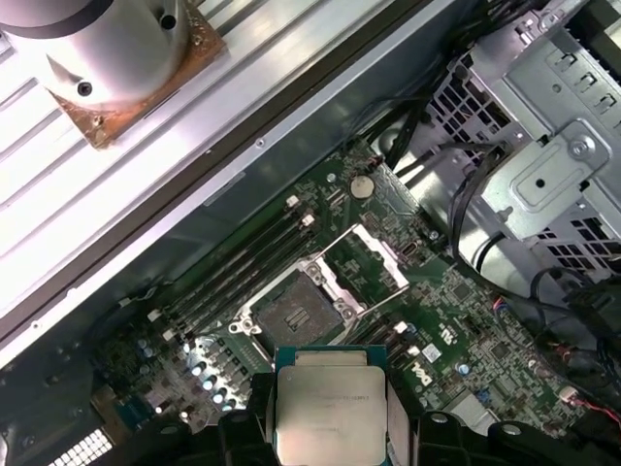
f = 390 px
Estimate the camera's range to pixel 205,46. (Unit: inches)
13.9 inches
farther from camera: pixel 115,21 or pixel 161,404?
Pixel 161,404
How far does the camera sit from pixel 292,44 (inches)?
14.3 inches
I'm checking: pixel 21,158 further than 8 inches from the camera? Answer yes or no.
Yes
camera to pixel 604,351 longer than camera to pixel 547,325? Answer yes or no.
No
